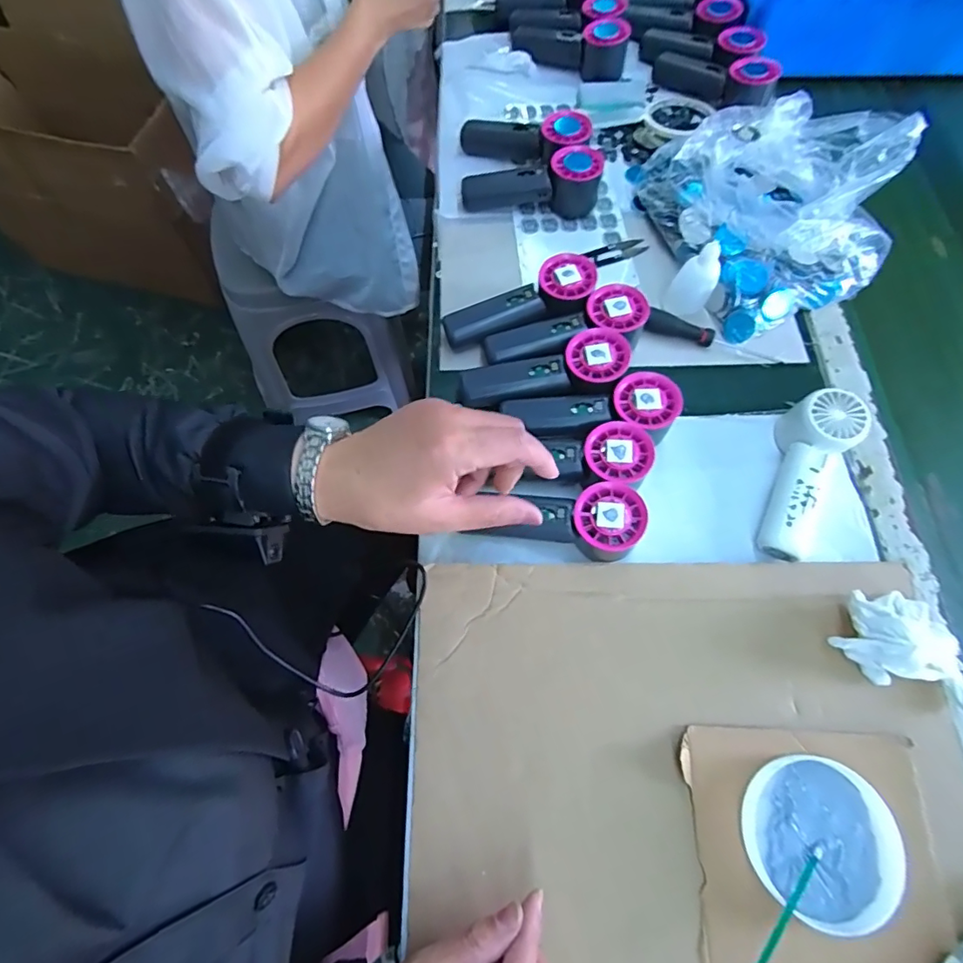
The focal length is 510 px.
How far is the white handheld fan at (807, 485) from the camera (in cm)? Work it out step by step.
Edges: (841, 389), (760, 551)
Physical size ~ 15.9 cm
Size in the image = sqrt((841 - 760)**2 + (551 - 389)**2) = 181 px
Depth = focal length * physical size / size in the image = 510 * 15.9 / 181 = 44.8 cm
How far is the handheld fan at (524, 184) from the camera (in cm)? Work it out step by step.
Edges: (461, 182), (600, 182)
Physical size ~ 15.7 cm
Size in the image = 600 - 461 = 139 px
Depth = focal length * physical size / size in the image = 510 * 15.7 / 139 = 57.6 cm
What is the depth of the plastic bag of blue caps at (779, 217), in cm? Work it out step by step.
Edges: (681, 262), (922, 113)
Physical size ~ 29.9 cm
Size in the image = sqrt((922 - 681)**2 + (262 - 113)**2) = 283 px
Depth = focal length * physical size / size in the image = 510 * 29.9 / 283 = 53.9 cm
